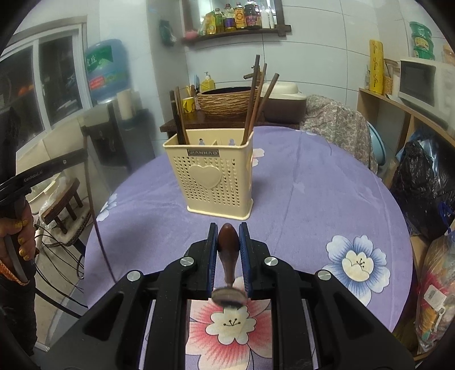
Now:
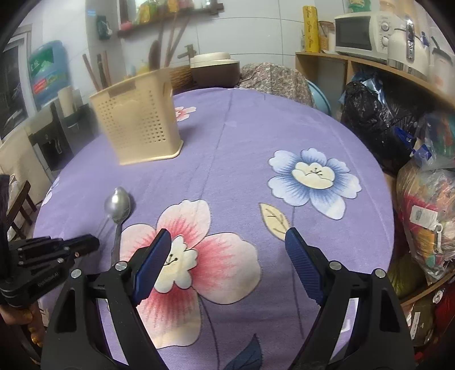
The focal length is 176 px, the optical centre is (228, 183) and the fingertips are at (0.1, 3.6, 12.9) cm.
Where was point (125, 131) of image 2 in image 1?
[200, 188]
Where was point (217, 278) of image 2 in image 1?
[266, 341]
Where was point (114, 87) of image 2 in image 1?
[194, 147]
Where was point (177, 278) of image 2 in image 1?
[237, 337]
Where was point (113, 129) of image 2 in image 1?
[188, 183]
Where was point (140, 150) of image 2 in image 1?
[211, 205]
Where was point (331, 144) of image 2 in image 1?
[381, 229]
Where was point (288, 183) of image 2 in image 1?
[336, 273]
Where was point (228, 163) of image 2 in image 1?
[293, 241]
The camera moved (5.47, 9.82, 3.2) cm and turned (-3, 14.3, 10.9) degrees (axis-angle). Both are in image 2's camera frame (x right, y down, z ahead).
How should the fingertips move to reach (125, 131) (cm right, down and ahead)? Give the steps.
In image 1: (200, 188)
Lens distortion: too large to triangulate
Estimated depth ~ 25.6 cm
Right of the camera ~ -17.7 cm
Down from the camera ~ -9.0 cm
From the fingertips = (right, down, depth) - fingertips = (-17.7, -9.0, 25.6) - (0.1, 3.6, 12.9) = (-17.8, -12.6, 12.7) cm
Between the fingers? no
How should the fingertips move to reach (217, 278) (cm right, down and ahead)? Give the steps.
In image 1: (266, 341)
Lens distortion: too large to triangulate
Estimated depth ~ 14.1 cm
Right of the camera ~ -1.0 cm
Down from the camera ~ 8.5 cm
From the fingertips = (right, down, depth) - fingertips = (-1.0, 8.5, 14.1) - (0.1, 3.6, 12.9) = (-1.1, 4.9, 1.2) cm
Between the fingers? no
